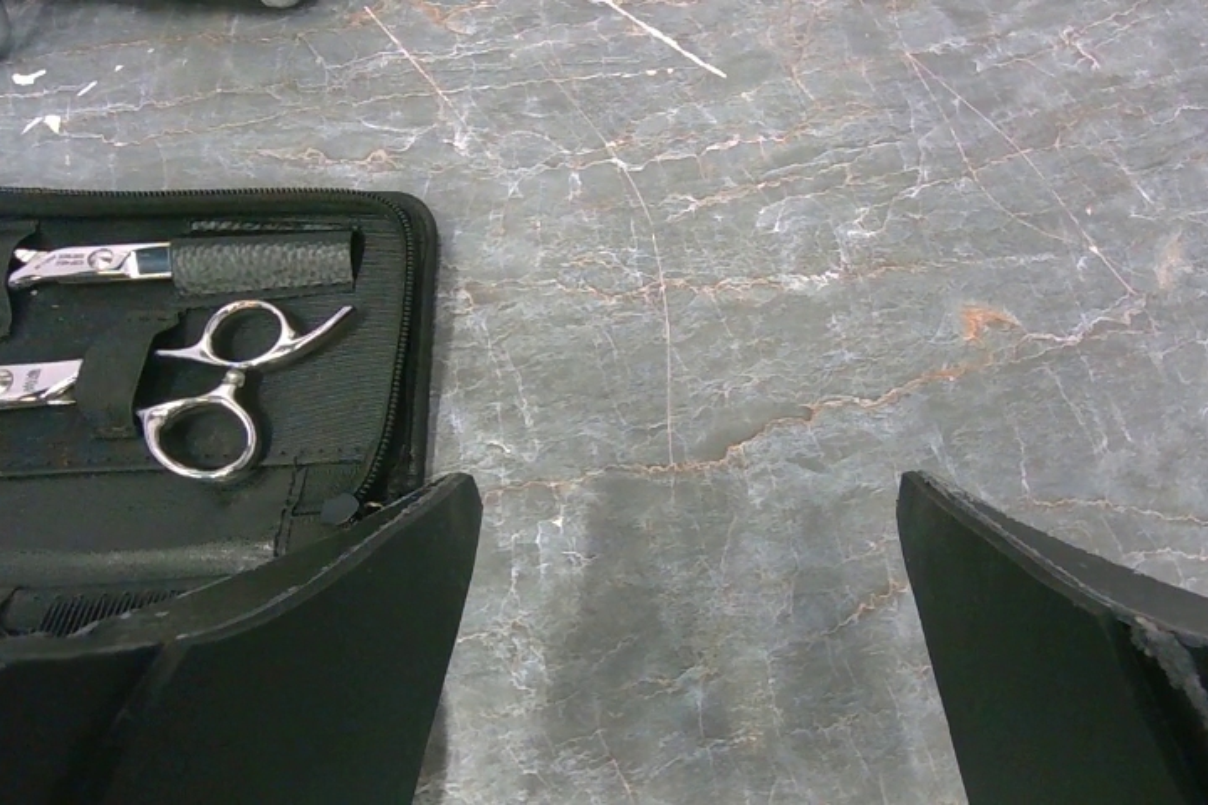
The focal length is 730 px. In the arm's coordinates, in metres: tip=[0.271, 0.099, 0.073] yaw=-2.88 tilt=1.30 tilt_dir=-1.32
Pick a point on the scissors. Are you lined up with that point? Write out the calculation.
Scissors: at (24, 384)
Spot straight below the gripper: (683, 554)
Error right in the image ≈ -0.187 m
Error up in the image ≈ 0.044 m
Image right, in the arm's axes = (cos(yaw), sin(yaw)) = (cos(-2.88), sin(-2.88)) = (-0.966, -0.259)
Image up, in the arm's axes = (-sin(yaw), cos(yaw)) = (0.259, -0.966)
Move = error right × image right + error up × image up = -0.187 × (-0.966, -0.259) + 0.044 × (0.259, -0.966) = (0.192, 0.006) m
Goal = tip + move = (0.271, 0.099) + (0.192, 0.006) = (0.463, 0.105) m
Length of the move = √(0.192² + 0.006²) = 0.192 m
Lined up (within 0.02 m)? 0.192 ≥ 0.02, so no
